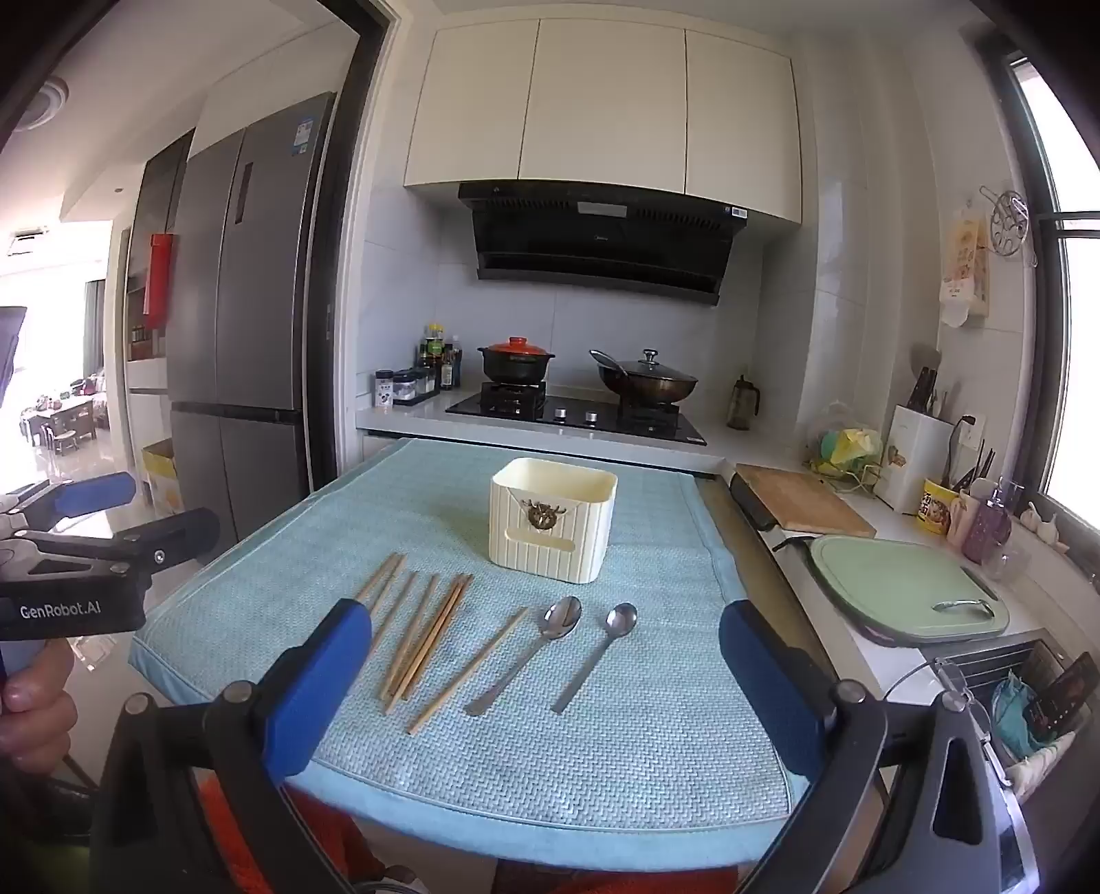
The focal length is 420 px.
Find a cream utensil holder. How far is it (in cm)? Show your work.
Position in the image: (548, 510)
Edges: (489, 510), (609, 529)
Size in the image = sqrt((609 - 489)**2 + (529 - 510)**2) = 121 px
Physical size ~ 16.3 cm
Depth = focal length * physical size / size in the image = 420 * 16.3 / 121 = 56.6 cm
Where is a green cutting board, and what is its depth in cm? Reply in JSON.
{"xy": [887, 584], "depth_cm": 43.8}
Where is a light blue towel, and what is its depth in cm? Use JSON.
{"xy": [658, 768], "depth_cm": 29.3}
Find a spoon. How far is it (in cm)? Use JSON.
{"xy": [563, 616], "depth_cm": 47.0}
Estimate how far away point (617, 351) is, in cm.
152.6
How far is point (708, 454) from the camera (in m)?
1.033
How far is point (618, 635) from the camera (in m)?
0.467
